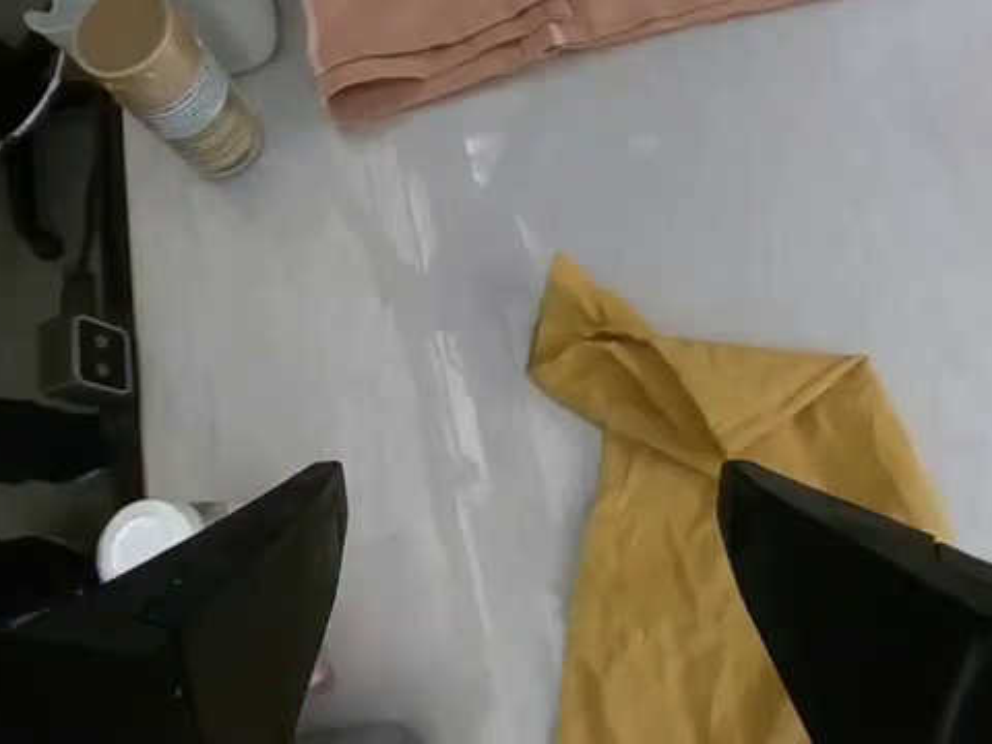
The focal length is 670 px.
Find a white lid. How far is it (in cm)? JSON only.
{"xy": [153, 525], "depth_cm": 29.5}
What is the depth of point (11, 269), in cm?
144.8
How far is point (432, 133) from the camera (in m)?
0.44
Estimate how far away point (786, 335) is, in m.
0.38
